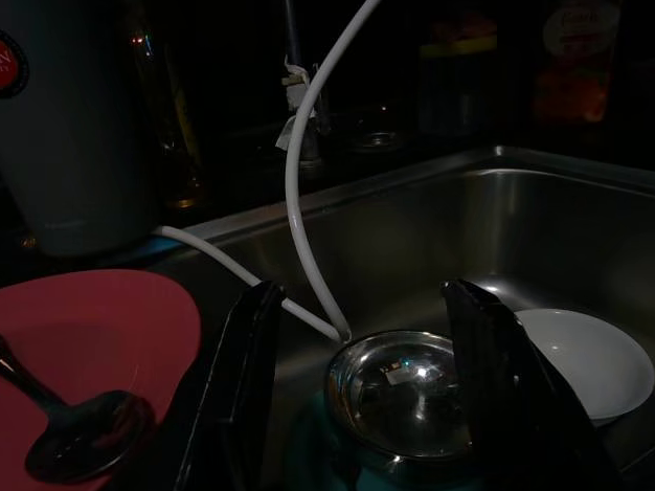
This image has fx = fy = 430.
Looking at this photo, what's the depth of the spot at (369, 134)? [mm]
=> About 562 mm
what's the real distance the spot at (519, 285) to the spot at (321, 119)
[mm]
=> About 324 mm
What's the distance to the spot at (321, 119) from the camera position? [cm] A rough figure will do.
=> About 45 cm
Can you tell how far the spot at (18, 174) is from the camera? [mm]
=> About 326 mm
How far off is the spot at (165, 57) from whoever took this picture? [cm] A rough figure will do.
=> About 39 cm
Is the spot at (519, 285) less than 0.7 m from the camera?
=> Yes
